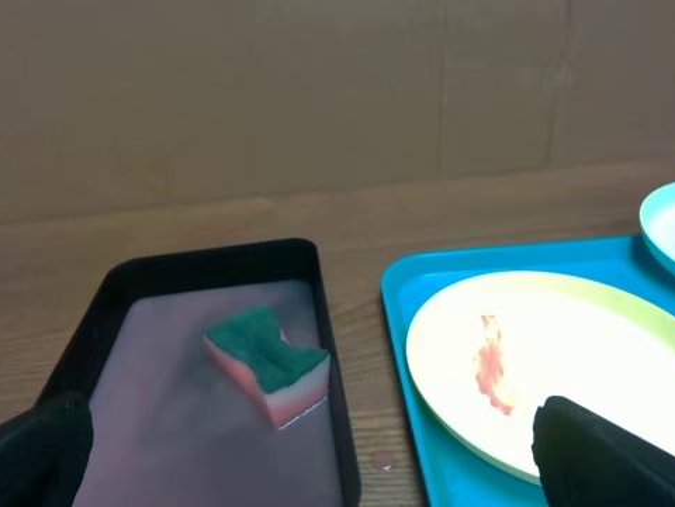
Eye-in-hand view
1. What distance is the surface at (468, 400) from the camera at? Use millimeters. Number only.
292
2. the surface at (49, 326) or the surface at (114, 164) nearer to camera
surface at (49, 326)
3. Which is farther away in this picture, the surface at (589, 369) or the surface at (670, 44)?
surface at (670, 44)
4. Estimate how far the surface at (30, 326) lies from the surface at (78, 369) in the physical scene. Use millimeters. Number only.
135
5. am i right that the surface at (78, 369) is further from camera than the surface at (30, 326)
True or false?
false
